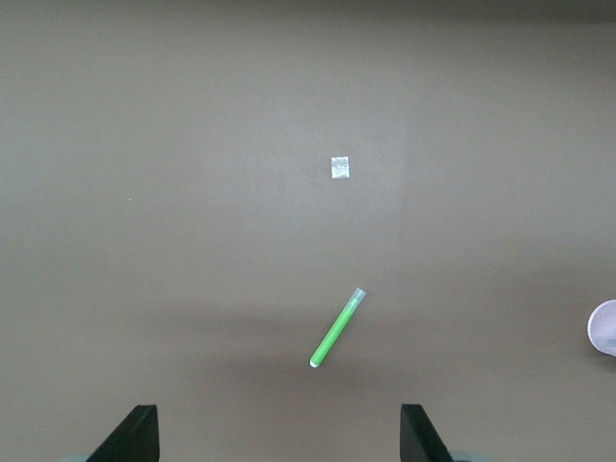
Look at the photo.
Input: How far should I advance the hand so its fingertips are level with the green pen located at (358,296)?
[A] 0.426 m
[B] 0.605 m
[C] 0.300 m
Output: A
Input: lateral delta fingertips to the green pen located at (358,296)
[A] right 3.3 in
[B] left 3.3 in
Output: A
